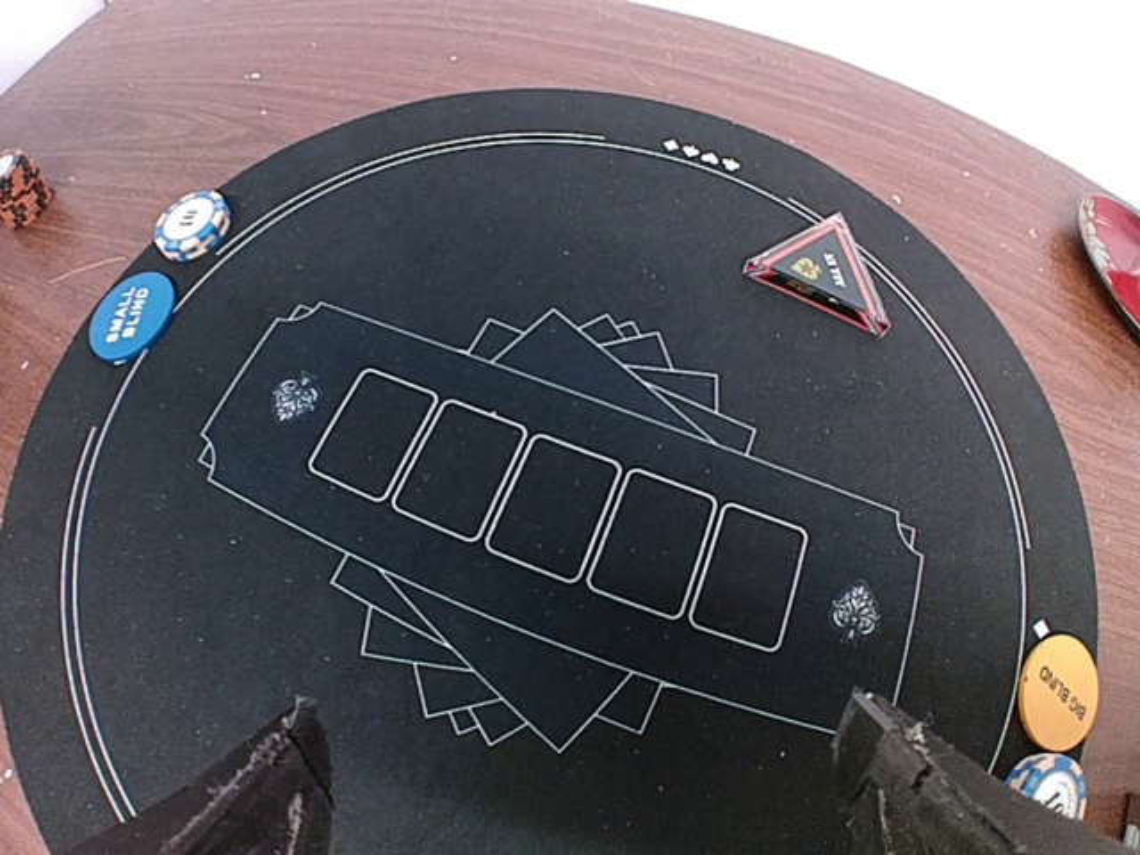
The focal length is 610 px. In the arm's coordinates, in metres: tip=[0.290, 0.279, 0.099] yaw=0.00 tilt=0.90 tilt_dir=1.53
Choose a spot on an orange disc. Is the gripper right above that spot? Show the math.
Orange disc: pixel (1058, 695)
Where the gripper would land: (574, 734)
Offset right in the picture ~ 0.194 m
Offset up in the picture ~ -0.012 m, ignoring height (the point only appears above the landing spot because of the viewpoint)
Picture right, in the arm's axes = (cos(yaw), sin(yaw)) = (cos(0.00), sin(0.00)) = (1.000, 0.000)
Picture up, in the arm's axes = (-sin(yaw), cos(yaw)) = (0.000, 1.000)
Move = offset right * picture right + offset up * picture up = 0.194 * (1.000, 0.000) + (-0.012) * (0.000, 1.000) = (0.194, -0.012) m
Goal = tip + move = (0.290, 0.279) + (0.194, -0.012) = (0.484, 0.267) m
Distance to move = sqrt(0.194**2 + (-0.012)**2) = 0.194 m
Lined up (within 0.02 m)? 0.194 >= 0.02, so no
